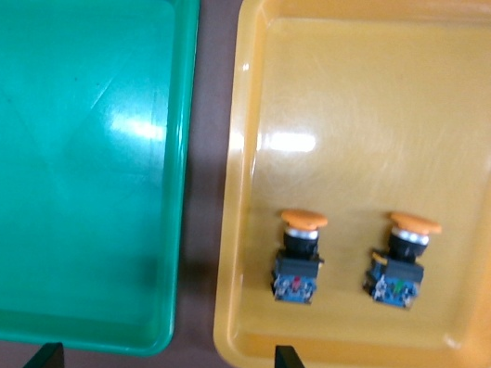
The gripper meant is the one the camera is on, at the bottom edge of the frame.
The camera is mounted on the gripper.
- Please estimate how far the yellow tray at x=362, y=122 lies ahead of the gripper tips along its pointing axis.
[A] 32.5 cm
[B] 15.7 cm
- B
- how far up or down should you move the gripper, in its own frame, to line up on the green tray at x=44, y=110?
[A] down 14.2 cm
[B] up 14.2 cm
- B
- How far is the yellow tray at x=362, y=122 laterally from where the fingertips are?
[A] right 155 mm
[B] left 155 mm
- A
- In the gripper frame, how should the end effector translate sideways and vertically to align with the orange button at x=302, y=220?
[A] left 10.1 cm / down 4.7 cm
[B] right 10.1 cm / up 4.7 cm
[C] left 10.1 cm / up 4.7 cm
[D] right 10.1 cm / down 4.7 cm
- B
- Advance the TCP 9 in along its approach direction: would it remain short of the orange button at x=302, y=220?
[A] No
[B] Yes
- A
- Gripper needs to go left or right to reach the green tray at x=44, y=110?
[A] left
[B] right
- A
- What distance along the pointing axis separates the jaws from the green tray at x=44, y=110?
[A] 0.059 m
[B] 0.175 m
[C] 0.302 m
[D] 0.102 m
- B
